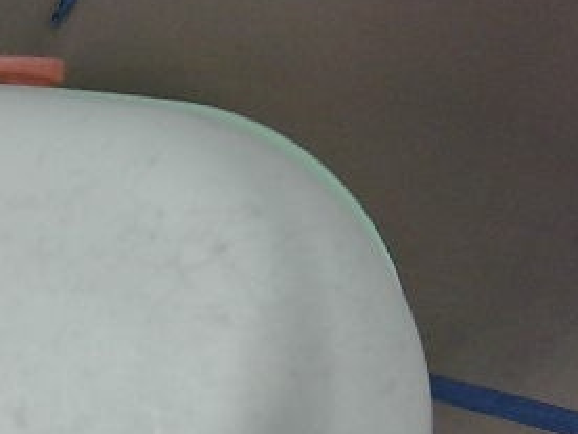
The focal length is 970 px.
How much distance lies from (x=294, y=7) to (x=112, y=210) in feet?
0.644

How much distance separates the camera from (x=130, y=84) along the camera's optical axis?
366 millimetres

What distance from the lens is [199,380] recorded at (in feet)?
0.601

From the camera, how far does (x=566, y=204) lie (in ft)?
1.234

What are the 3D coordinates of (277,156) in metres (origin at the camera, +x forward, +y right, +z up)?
(0.200, -0.002, 0.013)

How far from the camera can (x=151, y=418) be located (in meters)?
0.184

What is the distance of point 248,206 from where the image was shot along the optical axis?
0.620ft

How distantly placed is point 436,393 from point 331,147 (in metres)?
0.104

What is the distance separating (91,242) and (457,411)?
0.763ft

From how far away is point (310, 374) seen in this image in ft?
0.608

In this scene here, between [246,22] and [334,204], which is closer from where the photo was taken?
[334,204]

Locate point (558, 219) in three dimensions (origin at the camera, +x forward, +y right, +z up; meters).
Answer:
(0.376, 0.101, -0.001)

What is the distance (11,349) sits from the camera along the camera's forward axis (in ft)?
0.617

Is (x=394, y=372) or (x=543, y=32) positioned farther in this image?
(x=543, y=32)

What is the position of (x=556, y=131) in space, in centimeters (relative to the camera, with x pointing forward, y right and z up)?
(37.3, 9.9, 3.2)

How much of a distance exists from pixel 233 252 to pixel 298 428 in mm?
35

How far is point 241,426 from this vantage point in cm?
18.2

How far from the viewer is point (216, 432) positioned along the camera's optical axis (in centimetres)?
18.2

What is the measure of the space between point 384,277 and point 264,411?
0.124 feet

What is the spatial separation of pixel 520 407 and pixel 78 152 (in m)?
0.247

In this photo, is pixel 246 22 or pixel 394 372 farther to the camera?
pixel 246 22
